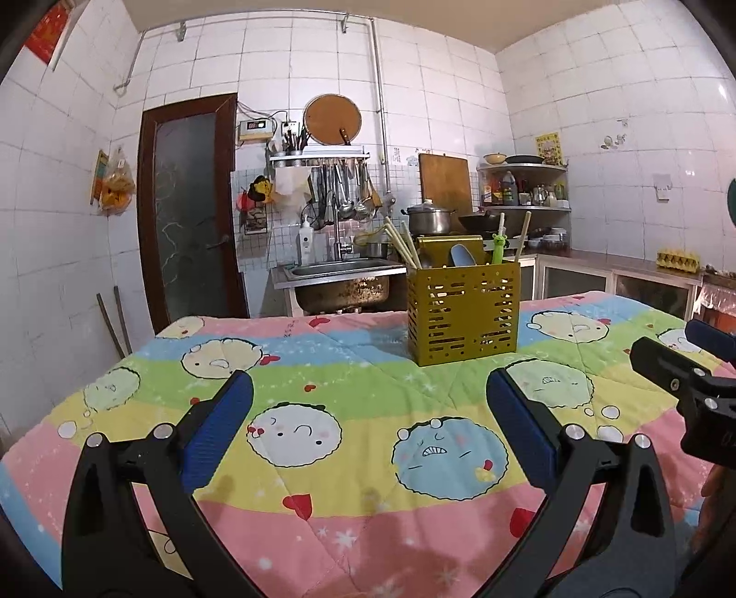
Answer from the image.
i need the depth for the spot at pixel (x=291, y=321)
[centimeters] 55.3
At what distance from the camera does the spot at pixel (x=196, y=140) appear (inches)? 51.2
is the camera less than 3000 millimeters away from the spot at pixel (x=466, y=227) yep
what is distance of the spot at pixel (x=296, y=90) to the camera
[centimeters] 142.8
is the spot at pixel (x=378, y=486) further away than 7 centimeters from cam yep
